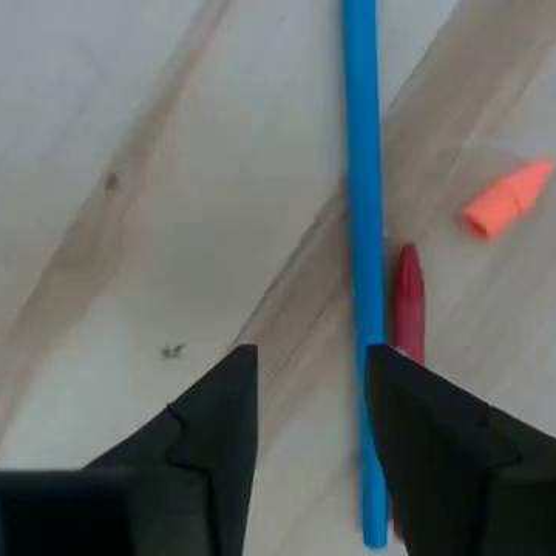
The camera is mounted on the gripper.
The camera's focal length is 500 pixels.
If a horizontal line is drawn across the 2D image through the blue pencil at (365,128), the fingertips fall below it.
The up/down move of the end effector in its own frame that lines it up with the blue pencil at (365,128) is 2 in up.
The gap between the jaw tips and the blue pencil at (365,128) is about 2 in.
